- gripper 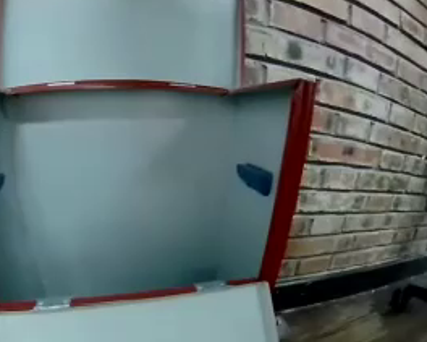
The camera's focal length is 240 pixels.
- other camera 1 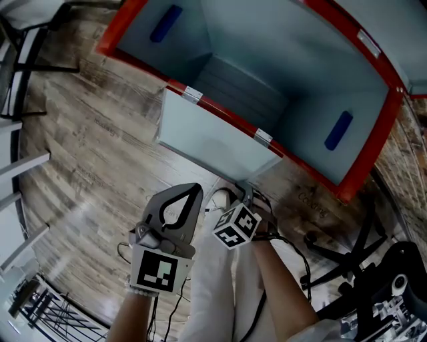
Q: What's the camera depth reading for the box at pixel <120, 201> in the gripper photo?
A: 0.363 metres
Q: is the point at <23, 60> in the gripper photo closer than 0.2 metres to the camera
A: no
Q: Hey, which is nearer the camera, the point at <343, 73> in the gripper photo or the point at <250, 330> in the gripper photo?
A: the point at <250, 330> in the gripper photo
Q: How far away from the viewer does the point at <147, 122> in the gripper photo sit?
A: 0.353 metres
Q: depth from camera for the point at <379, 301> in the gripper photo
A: 0.676 metres
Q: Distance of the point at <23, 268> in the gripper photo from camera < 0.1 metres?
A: no
